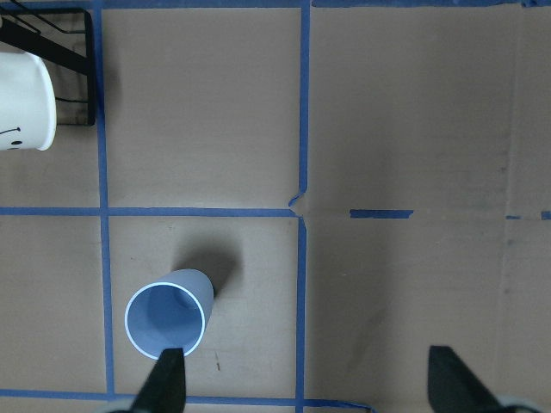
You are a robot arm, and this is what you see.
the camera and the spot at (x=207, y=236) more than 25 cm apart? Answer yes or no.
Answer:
yes
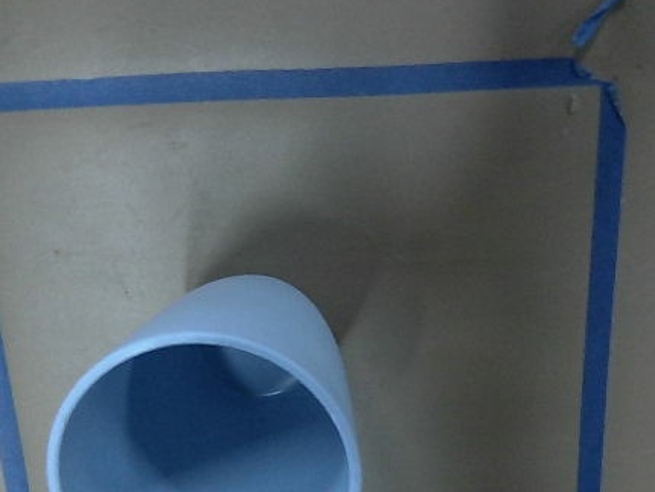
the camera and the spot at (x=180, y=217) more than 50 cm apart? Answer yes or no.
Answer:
no
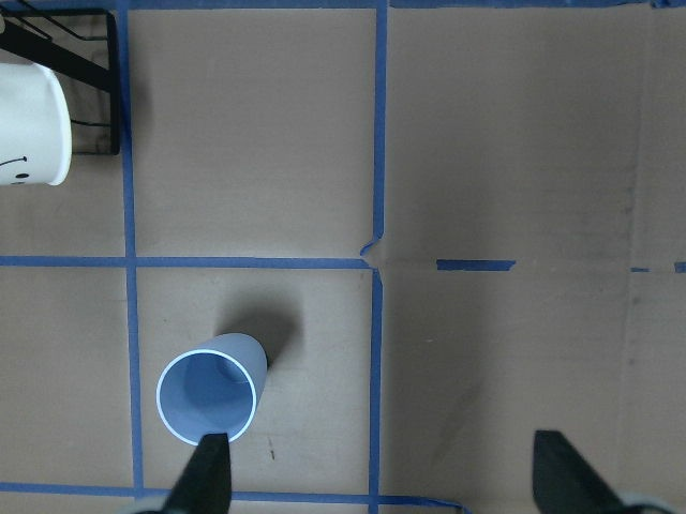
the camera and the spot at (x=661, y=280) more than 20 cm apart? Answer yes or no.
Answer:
yes
